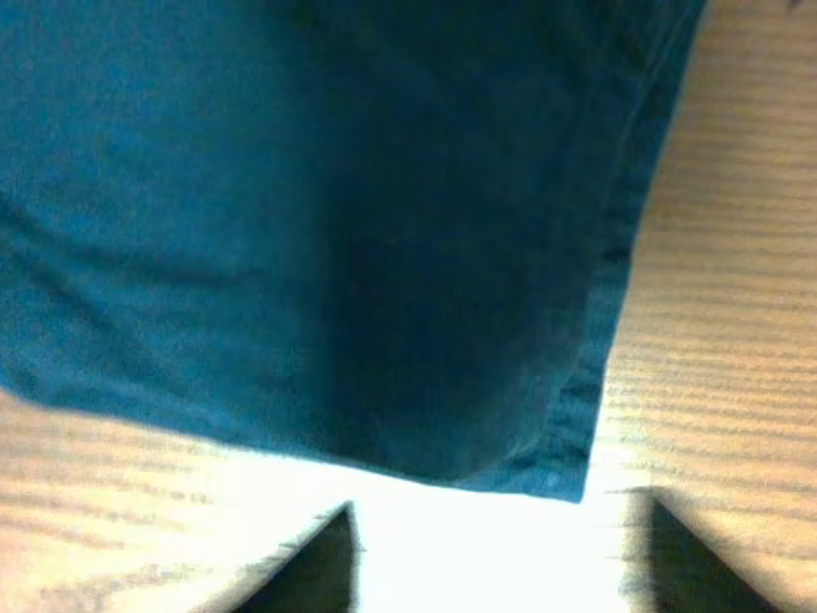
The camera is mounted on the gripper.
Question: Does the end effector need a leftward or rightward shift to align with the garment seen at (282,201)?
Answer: left

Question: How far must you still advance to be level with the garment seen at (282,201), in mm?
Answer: 76

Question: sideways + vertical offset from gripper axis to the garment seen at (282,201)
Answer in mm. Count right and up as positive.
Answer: (-55, 37)

